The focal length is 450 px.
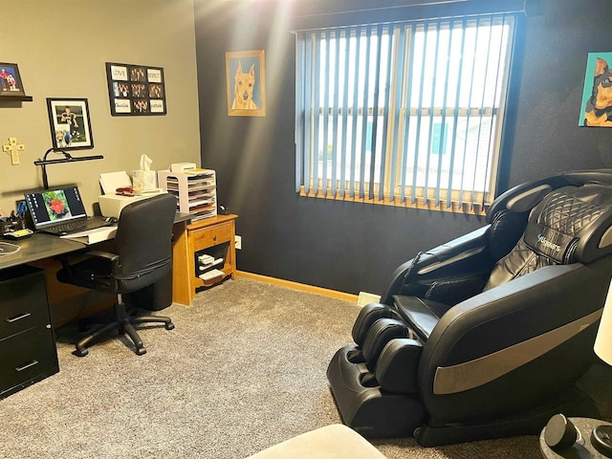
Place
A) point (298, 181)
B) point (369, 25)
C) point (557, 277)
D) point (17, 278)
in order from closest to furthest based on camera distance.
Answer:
point (557, 277), point (17, 278), point (369, 25), point (298, 181)

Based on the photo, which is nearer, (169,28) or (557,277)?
(557,277)

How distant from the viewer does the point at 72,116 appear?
3.00 metres

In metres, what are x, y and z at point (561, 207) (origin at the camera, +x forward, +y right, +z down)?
(2.20, 1.25, -0.11)

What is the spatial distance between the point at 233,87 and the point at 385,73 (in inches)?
53.1

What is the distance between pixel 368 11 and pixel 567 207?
1.83 m

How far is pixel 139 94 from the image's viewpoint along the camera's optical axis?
3441 millimetres

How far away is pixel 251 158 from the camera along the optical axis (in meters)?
3.81

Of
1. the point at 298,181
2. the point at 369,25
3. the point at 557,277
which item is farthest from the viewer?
the point at 298,181

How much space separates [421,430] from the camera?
1994 millimetres

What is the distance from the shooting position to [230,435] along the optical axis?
2059 mm

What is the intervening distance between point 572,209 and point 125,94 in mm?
3010

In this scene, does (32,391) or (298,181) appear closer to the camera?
(32,391)

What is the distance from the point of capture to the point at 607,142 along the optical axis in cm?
258

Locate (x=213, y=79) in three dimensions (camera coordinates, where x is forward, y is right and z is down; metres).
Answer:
(3.86, -0.79, -1.29)

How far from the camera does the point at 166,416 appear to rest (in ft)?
7.17

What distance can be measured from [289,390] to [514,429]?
1.10 meters

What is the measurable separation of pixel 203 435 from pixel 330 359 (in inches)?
36.2

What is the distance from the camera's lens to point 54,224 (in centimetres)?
283

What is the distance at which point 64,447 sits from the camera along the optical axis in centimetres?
197

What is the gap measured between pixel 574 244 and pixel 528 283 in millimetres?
363

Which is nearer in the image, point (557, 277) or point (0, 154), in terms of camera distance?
point (557, 277)

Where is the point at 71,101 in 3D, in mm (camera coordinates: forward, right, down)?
(2982, -1558, -847)
